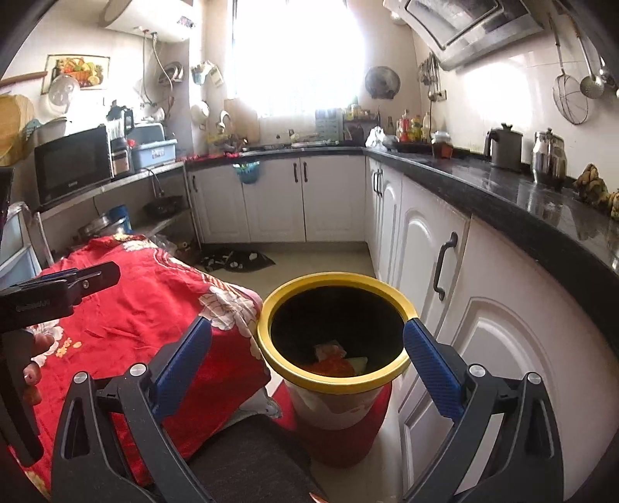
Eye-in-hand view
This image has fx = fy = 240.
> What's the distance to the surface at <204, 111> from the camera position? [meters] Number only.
1.642
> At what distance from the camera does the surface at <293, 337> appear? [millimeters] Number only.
488
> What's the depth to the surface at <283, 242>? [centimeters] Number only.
171.8
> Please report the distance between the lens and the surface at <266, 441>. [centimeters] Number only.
23.1
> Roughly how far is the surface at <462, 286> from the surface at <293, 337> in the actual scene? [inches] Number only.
13.7
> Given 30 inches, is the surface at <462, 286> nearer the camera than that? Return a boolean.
True
